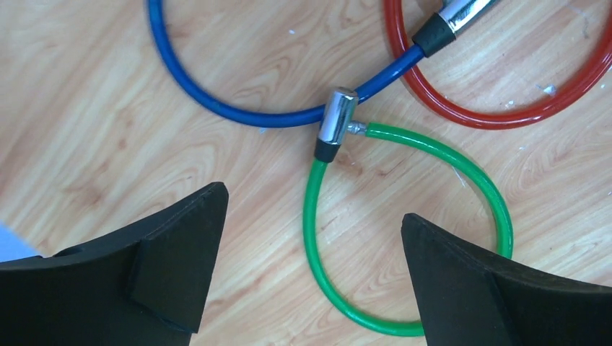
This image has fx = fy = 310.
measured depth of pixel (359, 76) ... 0.252 metres.
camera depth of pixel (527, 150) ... 0.257 metres.
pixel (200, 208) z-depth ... 0.141 metres.
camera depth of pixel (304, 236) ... 0.294 metres.
